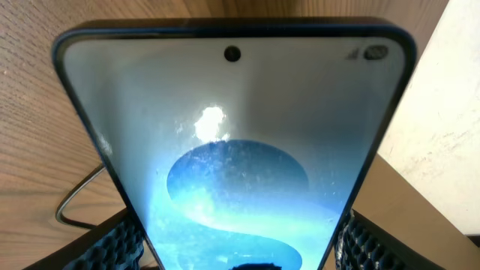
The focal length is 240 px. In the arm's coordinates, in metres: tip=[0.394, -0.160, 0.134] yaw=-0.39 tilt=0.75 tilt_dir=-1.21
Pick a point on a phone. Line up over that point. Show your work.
Phone: pixel (235, 108)
Spot straight below the gripper: (239, 221)
Gap right in the image ≈ 0.008 m
Gap up in the image ≈ 0.050 m
Image right, in the arm's axes = (cos(yaw), sin(yaw)) = (cos(-0.39), sin(-0.39)) = (0.925, -0.380)
Image up, in the arm's axes = (-sin(yaw), cos(yaw)) = (0.380, 0.925)
Move = gap right × image right + gap up × image up = 0.008 × (0.925, -0.380) + 0.050 × (0.380, 0.925) = (0.026, 0.043) m
Goal = tip + move = (0.394, -0.160) + (0.026, 0.043) = (0.420, -0.117) m
Length of the move = √(0.026² + 0.043²) = 0.050 m
Lined up before moving (within 0.02 m)? 0.050 ≥ 0.02, so no
